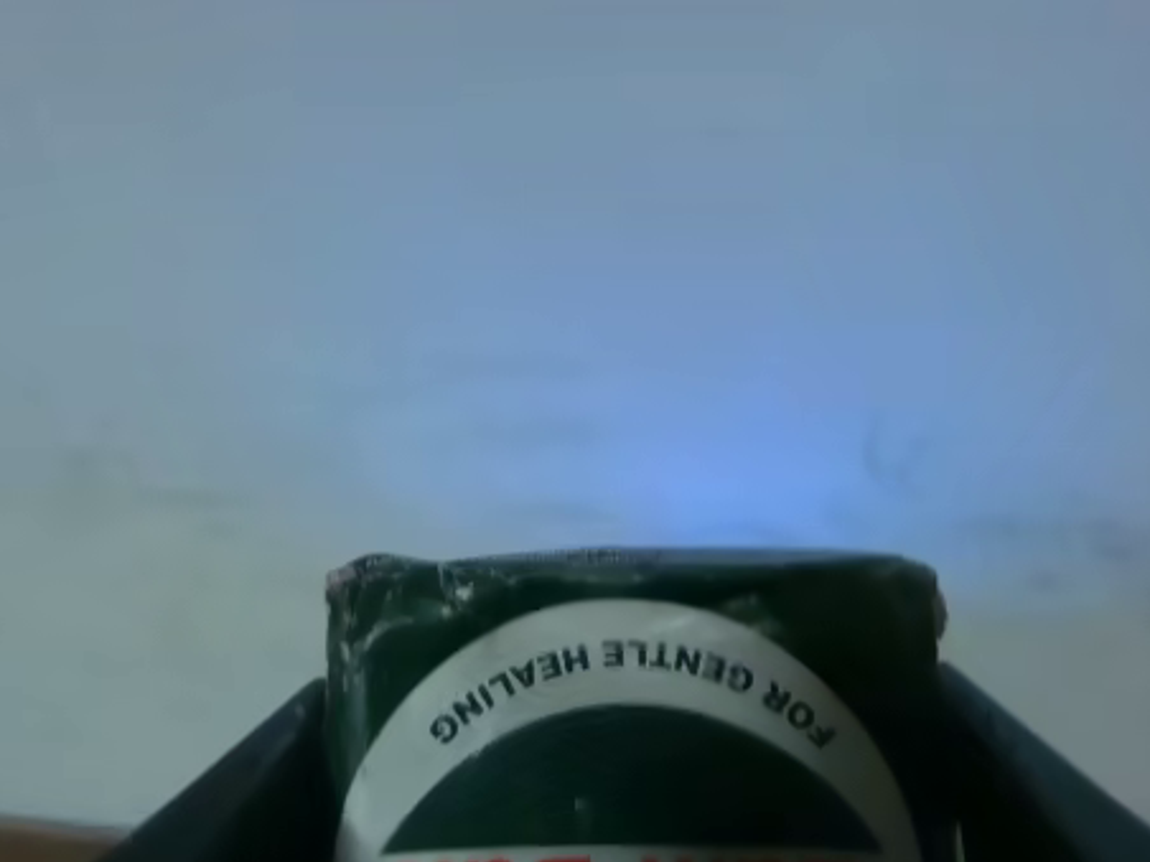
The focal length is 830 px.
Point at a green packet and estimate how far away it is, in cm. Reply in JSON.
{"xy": [634, 733], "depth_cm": 6.7}
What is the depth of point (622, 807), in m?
0.065
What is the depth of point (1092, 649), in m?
0.177
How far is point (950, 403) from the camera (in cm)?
15.6
